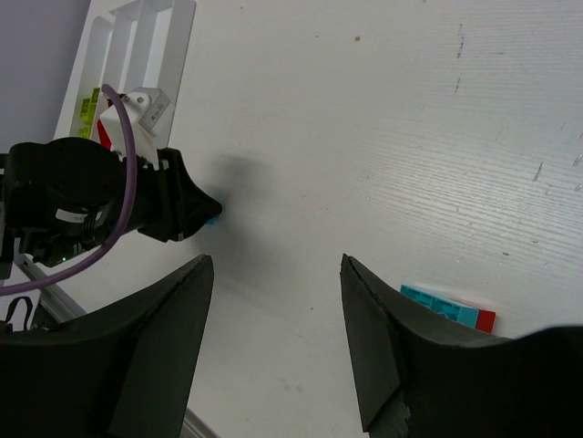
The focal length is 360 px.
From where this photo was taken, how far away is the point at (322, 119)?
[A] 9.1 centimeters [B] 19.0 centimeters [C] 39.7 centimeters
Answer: [C] 39.7 centimeters
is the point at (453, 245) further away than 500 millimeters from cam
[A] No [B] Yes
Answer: [A] No
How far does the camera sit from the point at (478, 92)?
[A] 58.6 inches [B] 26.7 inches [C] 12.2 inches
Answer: [C] 12.2 inches
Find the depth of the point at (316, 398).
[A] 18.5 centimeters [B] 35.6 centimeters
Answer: [B] 35.6 centimeters
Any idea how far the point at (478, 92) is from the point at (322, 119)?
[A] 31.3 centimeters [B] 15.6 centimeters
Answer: [B] 15.6 centimeters
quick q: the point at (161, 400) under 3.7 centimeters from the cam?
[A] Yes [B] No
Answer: [B] No
